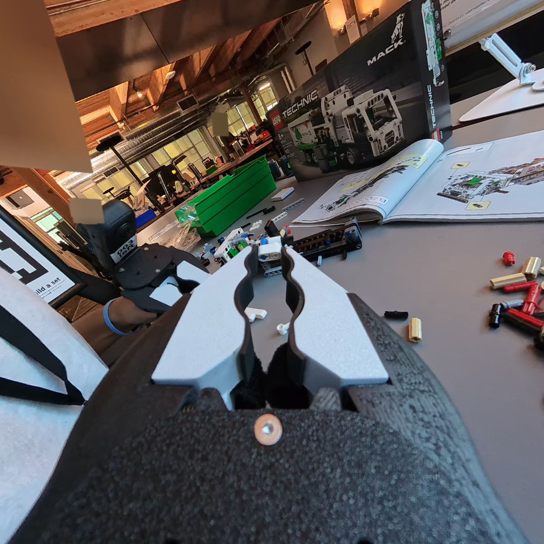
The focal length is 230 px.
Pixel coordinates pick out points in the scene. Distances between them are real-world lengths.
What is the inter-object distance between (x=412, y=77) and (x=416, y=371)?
0.430m

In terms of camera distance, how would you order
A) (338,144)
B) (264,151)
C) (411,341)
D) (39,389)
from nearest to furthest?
(411,341) → (39,389) → (338,144) → (264,151)

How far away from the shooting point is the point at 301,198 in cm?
50.9

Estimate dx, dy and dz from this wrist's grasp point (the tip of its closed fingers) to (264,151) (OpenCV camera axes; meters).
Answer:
(-0.129, -2.153, 3.951)

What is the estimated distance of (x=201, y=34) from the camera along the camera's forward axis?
3.724m

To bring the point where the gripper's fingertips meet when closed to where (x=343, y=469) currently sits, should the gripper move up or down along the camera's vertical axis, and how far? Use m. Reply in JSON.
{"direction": "down", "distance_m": 0.053}

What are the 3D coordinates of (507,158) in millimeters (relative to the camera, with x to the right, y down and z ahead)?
(264, -128, 257)

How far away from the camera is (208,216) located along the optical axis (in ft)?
2.015

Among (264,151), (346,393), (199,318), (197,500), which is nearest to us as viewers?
(197,500)

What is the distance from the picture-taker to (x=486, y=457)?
0.104 meters

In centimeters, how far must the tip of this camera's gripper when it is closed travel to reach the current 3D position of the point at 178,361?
9.8

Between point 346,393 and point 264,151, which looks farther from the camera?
point 264,151

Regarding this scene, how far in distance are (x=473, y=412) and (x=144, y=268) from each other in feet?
1.065

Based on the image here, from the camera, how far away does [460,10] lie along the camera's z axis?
31.9 cm

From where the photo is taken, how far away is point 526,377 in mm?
117

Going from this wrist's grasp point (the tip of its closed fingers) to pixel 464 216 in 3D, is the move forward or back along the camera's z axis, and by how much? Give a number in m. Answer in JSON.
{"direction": "forward", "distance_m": 0.067}

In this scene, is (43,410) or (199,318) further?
(43,410)

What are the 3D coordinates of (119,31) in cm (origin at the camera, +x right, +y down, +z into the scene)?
(-208.6, -328.7, 312.0)

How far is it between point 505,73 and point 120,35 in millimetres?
4456

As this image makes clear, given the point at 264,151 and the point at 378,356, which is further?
the point at 264,151

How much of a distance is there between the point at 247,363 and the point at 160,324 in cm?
3.4

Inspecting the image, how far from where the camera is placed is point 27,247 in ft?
2.018

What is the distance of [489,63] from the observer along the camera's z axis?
1.013 m

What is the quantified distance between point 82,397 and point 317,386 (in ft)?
1.008

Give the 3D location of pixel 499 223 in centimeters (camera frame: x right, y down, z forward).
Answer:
(20.0, -4.3, 20.0)

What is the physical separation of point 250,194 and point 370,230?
18.62 inches

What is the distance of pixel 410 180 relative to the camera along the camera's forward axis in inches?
11.91
